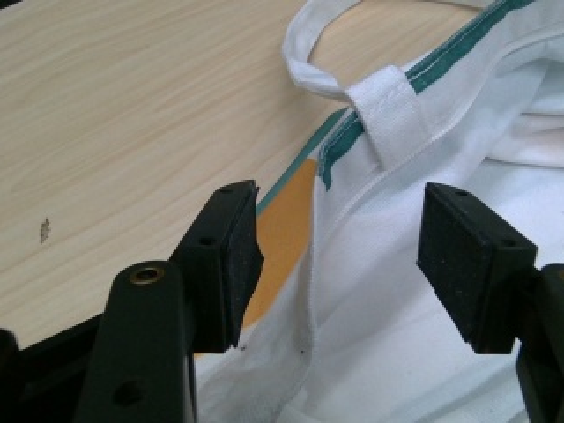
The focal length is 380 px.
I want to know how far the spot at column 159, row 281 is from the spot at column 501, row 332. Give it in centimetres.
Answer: Roughly 7.2 cm.
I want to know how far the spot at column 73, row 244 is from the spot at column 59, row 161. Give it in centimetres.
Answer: Roughly 6.4 cm.
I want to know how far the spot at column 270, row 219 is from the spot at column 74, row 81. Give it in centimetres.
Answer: Roughly 18.8 cm.
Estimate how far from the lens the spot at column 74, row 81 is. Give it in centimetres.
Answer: Roughly 29.1 cm.
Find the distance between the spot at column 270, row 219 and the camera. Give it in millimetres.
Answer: Roughly 222 mm.
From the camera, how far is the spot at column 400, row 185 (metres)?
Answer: Roughly 0.154 m.
